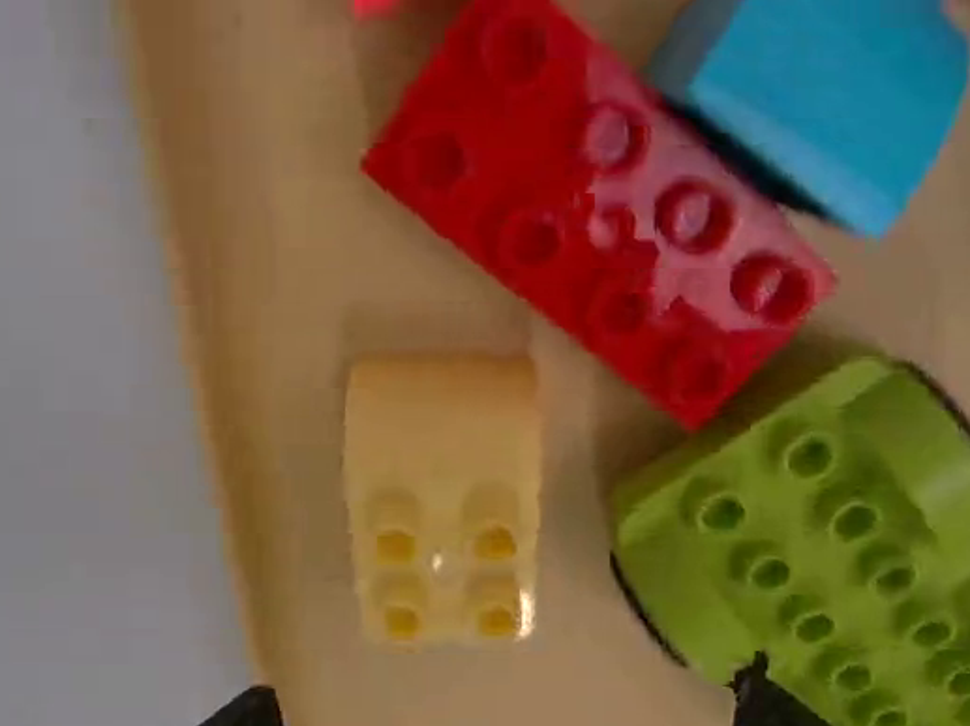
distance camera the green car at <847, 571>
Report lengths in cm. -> about 13.0 cm
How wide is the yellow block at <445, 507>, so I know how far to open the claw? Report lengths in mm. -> about 34 mm
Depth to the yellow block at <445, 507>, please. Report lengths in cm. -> about 12.6 cm
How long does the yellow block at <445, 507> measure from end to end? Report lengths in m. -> about 0.053 m
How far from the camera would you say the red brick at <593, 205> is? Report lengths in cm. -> about 10.2 cm
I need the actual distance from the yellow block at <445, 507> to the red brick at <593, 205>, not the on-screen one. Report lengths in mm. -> about 55 mm
